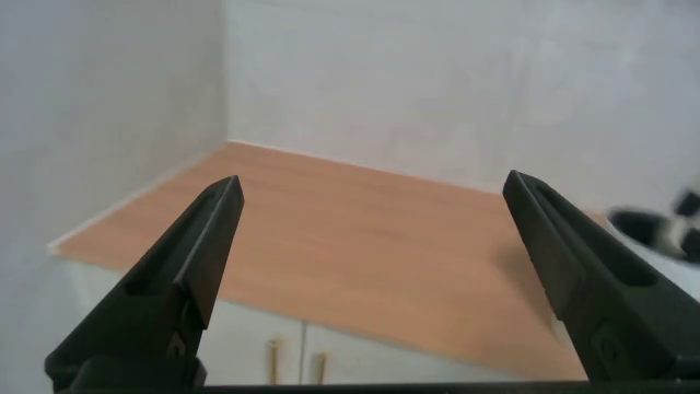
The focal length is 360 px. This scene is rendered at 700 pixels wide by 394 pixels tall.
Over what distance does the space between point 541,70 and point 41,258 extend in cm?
110.0

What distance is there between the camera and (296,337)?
21.67 inches

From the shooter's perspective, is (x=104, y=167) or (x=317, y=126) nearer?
(x=104, y=167)

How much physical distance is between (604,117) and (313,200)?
29.58 inches

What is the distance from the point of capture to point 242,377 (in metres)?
0.64

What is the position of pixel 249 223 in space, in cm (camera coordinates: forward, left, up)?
(71.0, 19.7, -4.3)

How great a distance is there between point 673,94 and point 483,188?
0.48 meters

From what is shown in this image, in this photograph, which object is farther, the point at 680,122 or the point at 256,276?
the point at 680,122

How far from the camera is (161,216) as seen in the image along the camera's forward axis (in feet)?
2.27

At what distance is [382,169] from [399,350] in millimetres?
622

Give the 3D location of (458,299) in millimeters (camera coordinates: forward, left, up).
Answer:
(603, -187, -165)

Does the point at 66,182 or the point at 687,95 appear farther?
the point at 687,95

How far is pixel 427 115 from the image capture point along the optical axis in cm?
95.4

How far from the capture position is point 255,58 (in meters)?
0.97

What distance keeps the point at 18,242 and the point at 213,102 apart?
0.57 meters

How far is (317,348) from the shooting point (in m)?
0.56

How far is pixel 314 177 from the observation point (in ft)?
3.10

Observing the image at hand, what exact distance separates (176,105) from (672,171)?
125.9 centimetres

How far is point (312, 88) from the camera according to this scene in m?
0.98

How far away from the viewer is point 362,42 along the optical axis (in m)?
0.90

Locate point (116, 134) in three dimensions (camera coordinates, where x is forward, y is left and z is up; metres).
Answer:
(0.696, 0.460, 0.135)
